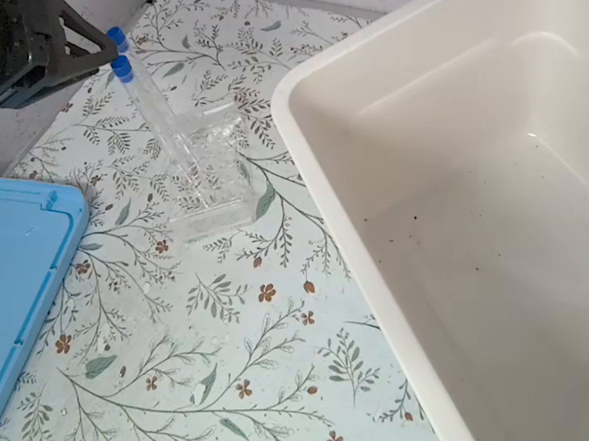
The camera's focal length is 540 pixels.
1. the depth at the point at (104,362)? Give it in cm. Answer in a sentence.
The point at (104,362) appears at a camera distance of 49.9 cm.
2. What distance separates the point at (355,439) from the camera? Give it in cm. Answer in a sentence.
The point at (355,439) has a depth from the camera of 41.4 cm.
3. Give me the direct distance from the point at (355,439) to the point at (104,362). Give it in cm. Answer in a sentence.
A string stretched from the point at (355,439) to the point at (104,362) would measure 23.8 cm.
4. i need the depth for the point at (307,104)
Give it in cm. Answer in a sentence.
Relative to the camera, the point at (307,104) sits at a depth of 37.0 cm.
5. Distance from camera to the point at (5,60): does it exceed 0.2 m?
yes
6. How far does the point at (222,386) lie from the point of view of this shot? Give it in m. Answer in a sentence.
The point at (222,386) has a depth from the camera of 0.460 m.
